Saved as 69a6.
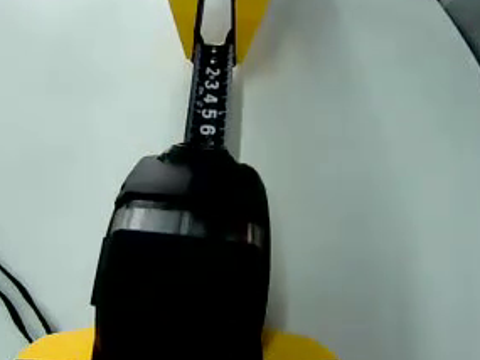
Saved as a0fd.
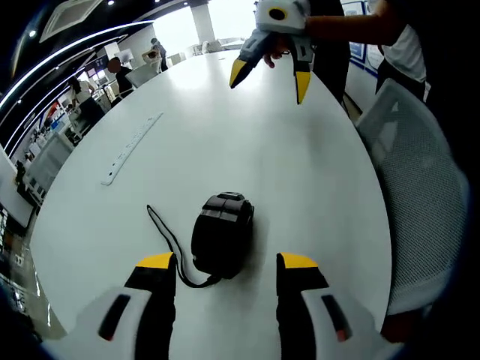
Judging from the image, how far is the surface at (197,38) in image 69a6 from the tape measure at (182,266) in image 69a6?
162 millimeters
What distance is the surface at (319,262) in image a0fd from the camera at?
162 millimeters
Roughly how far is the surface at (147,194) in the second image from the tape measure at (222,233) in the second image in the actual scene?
202 millimeters
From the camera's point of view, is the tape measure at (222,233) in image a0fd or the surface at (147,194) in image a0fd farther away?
the surface at (147,194) in image a0fd
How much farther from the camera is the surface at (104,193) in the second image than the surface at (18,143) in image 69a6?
90 millimeters
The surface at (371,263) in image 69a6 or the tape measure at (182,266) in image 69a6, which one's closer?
the tape measure at (182,266) in image 69a6
